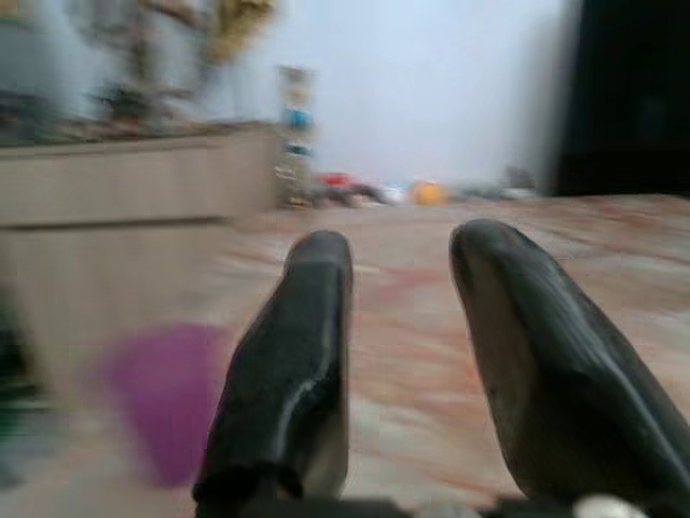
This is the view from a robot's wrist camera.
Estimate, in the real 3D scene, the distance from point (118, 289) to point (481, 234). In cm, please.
approx. 98.0 cm

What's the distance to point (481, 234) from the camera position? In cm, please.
approx. 9.0 cm

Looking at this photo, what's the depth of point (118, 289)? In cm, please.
approx. 92.0 cm

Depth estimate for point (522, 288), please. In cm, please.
approx. 6.9 cm

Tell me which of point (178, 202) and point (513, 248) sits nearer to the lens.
point (513, 248)

